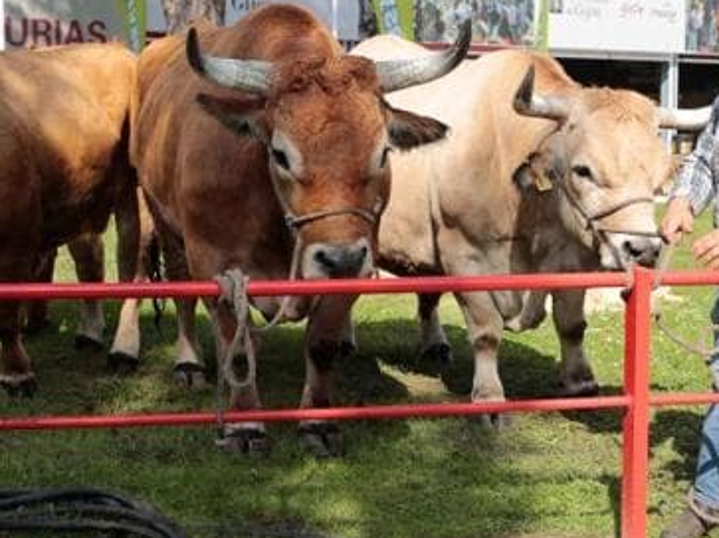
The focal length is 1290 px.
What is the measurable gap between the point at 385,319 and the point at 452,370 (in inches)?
65.0

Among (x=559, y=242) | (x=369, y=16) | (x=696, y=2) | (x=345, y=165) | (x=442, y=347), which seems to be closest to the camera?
(x=345, y=165)

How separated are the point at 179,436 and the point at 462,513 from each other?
5.91ft

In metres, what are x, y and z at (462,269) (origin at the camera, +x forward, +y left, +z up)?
(6.99, -0.55, -0.01)

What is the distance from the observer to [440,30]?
31313 mm

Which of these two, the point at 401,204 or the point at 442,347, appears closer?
the point at 401,204

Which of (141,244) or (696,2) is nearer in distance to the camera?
(141,244)

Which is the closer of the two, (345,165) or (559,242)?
(345,165)

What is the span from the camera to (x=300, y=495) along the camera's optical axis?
558 centimetres

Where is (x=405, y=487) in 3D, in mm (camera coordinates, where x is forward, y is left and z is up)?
(5727, -201, -969)

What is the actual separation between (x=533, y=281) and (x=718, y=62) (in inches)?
1444

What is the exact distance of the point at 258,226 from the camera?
20.0 feet

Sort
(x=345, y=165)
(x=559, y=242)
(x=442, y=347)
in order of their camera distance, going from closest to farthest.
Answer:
1. (x=345, y=165)
2. (x=559, y=242)
3. (x=442, y=347)

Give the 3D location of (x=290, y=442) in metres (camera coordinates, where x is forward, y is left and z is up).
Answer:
(6.42, 0.35, -0.86)

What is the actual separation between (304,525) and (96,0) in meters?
21.7

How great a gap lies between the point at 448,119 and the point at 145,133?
72.6 inches

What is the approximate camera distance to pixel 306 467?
5991mm

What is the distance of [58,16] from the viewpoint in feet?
81.3

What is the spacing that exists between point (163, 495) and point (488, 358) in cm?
215

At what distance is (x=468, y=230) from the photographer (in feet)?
22.7

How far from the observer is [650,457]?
6.30m

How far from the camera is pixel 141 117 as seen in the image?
25.9ft

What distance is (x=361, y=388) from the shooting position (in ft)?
25.6
